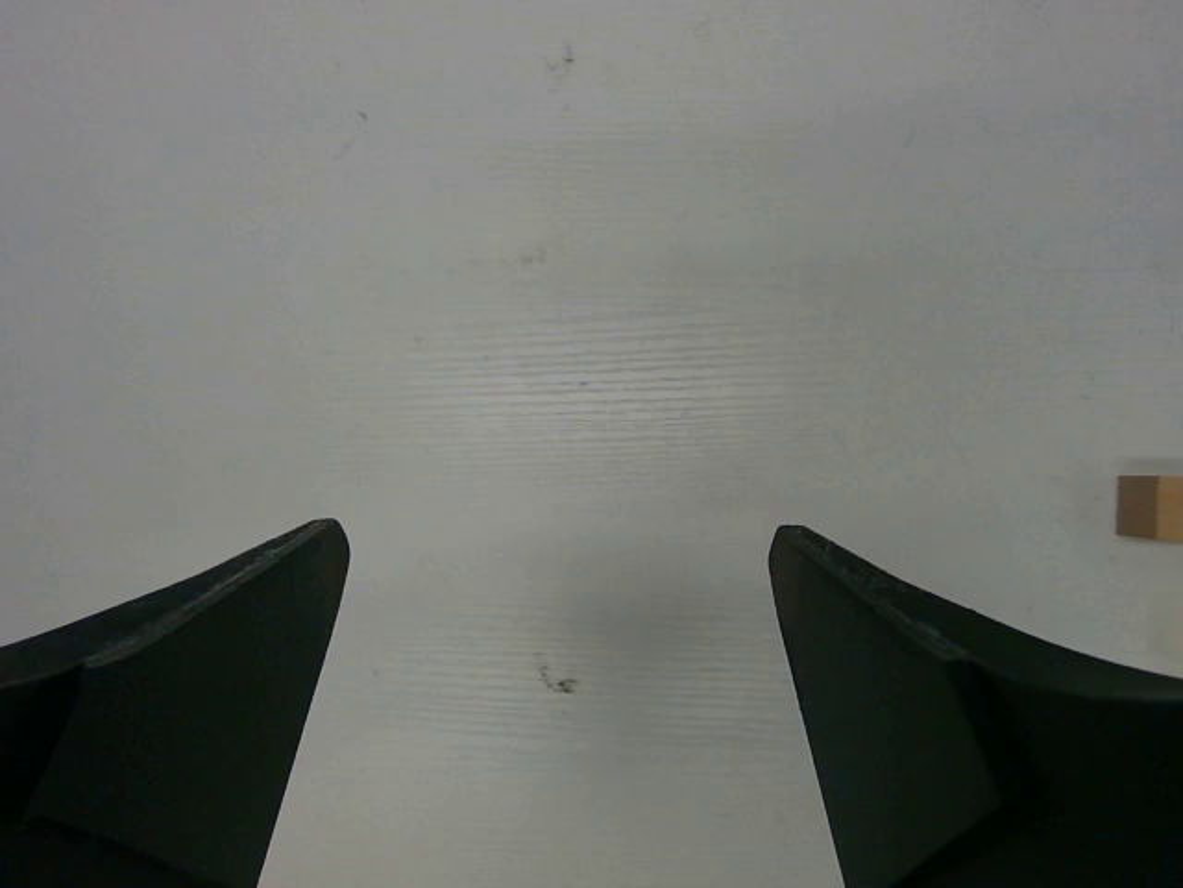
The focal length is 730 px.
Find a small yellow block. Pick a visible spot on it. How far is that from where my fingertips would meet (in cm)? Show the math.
Where the fingertips would meet: pixel (557, 538), depth ≈ 14.9 cm
Small yellow block: pixel (1148, 498), depth ≈ 27.5 cm
Forward = object depth - fingertip depth = 27.5 - 14.9 = 12.6 cm
Right of the fingertips ≈ 22.3 cm
Down from the fingertips ≈ -0.1 cm
Straight-line distance = √(forward² + right² + down²) = √(12.6² + 22.3² + (-0.1)²) = 25.6 cm
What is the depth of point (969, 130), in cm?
30.2
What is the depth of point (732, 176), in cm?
31.0
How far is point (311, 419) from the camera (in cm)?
32.3
